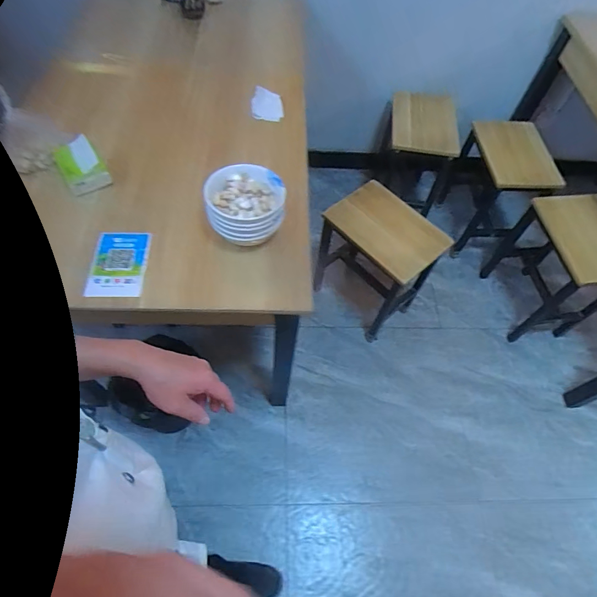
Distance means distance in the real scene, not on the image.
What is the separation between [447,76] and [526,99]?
1.065 ft

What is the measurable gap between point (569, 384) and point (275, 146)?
1.295 metres

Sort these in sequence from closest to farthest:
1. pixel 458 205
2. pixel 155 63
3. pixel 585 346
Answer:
pixel 155 63, pixel 585 346, pixel 458 205

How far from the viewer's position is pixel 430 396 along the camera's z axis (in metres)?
1.425

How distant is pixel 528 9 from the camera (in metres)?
1.373

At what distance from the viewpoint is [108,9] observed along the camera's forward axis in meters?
1.256

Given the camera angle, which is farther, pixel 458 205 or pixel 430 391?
pixel 458 205

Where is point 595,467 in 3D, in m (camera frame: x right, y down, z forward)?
(0.950, 0.540, 1.306)

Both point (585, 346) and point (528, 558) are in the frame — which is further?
point (585, 346)

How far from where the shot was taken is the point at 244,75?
4.677 feet

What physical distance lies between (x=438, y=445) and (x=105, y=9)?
67.97 inches

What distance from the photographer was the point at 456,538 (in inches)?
47.12

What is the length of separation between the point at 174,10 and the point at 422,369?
1.401m

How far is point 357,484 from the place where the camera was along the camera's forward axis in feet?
4.161

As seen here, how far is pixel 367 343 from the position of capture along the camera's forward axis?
1.491 m

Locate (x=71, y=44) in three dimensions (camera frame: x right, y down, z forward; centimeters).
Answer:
(-74.7, -83.6, 134.6)

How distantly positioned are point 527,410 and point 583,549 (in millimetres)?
411

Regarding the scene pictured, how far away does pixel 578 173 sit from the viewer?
1.938 metres

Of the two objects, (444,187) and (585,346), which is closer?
(585,346)

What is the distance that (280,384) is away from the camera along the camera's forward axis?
4.666 ft

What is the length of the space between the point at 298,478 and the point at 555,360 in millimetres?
1022

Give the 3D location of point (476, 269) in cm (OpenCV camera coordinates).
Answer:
(72.0, -11.7, 165.6)

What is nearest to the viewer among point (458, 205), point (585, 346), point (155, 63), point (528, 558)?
point (528, 558)
